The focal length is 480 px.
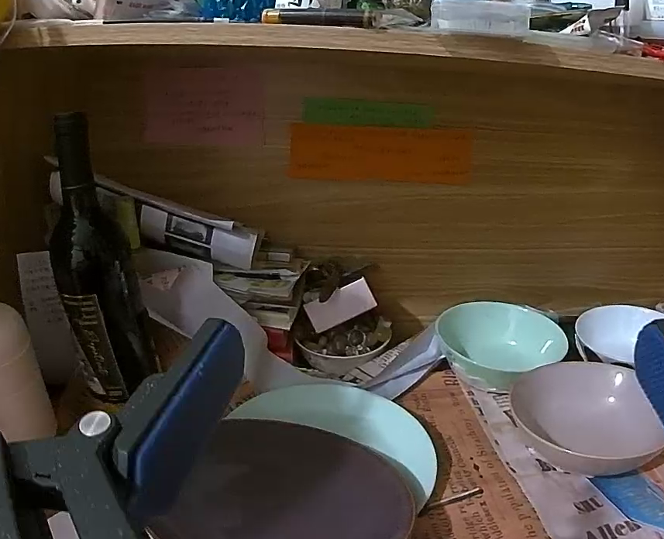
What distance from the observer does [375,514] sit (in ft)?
1.01

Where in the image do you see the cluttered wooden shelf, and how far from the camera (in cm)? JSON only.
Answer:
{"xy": [410, 54], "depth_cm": 30.4}

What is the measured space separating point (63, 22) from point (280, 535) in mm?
405

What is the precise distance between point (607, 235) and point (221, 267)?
0.50 m

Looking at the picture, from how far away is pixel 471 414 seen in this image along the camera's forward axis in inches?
18.54

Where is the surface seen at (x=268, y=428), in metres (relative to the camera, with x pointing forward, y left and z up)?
(0.410, 0.061, -0.143)

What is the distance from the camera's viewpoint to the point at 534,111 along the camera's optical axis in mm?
521

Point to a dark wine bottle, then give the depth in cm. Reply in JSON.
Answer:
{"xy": [92, 259], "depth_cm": 35.7}

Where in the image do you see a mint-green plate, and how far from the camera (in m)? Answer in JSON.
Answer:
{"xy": [356, 422], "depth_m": 0.459}

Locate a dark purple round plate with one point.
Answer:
[286, 507]

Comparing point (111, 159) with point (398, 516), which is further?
point (111, 159)

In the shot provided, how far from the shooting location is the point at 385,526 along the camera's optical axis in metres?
0.30

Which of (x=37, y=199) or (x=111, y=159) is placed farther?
(x=111, y=159)

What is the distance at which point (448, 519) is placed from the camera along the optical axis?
1.119 ft

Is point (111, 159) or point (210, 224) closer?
point (210, 224)

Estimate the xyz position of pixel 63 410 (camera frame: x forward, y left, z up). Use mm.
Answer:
(406, 271, -148)

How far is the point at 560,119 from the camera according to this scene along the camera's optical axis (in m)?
0.52

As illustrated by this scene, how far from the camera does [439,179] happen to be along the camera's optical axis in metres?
0.56

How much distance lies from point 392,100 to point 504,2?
0.875 ft

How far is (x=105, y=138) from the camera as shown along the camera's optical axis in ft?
1.84

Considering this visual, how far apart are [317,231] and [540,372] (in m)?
0.31
